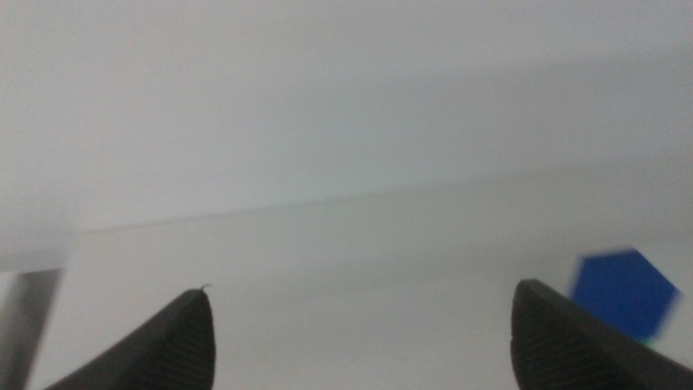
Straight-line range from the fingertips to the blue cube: 315 millimeters.
